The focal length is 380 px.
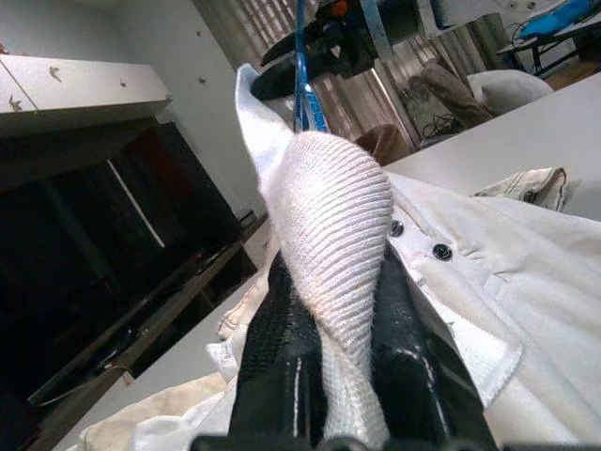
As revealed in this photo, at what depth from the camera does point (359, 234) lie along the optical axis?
63 mm

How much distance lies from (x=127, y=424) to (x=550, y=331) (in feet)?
1.336

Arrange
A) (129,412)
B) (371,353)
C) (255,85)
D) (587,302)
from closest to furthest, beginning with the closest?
1. (371,353)
2. (587,302)
3. (255,85)
4. (129,412)

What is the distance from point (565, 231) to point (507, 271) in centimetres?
5.3

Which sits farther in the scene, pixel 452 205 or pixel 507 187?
pixel 507 187

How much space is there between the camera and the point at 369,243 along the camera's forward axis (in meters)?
0.063

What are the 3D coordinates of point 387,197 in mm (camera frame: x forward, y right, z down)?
(68, 15, -5)

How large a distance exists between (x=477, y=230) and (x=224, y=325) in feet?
1.524

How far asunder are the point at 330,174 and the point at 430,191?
0.689 feet

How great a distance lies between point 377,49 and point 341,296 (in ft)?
0.890

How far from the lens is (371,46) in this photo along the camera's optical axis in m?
0.281

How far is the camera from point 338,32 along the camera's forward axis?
0.903 ft

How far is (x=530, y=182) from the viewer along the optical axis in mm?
397

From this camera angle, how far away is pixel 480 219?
0.777 ft

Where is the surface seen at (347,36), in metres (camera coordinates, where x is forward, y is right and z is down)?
(0.277, 0.033, -0.137)

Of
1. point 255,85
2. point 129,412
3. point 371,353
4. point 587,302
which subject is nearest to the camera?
point 371,353

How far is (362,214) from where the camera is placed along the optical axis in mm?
64

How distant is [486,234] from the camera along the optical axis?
0.747 feet

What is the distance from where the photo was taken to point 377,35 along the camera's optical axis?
0.277 m

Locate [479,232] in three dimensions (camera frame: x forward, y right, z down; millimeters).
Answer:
(230, 107, 5)

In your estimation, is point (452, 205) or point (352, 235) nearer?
point (352, 235)

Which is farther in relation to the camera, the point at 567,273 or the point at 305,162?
the point at 567,273
